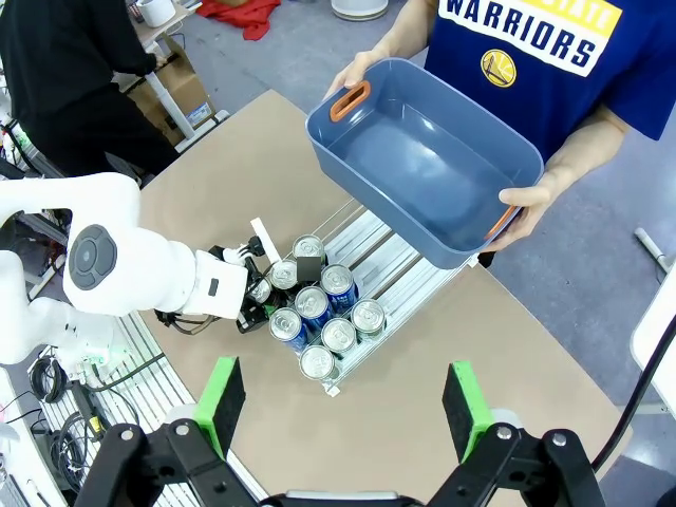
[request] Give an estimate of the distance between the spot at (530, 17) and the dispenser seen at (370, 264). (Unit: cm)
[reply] About 52.0 cm apart.
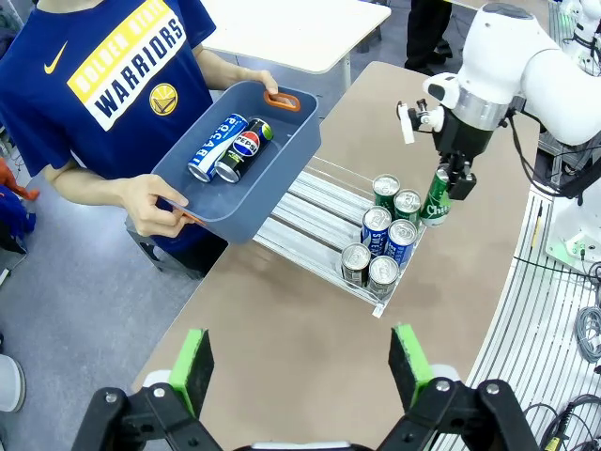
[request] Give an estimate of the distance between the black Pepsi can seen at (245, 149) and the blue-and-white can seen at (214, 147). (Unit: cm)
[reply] About 6.0 cm apart.
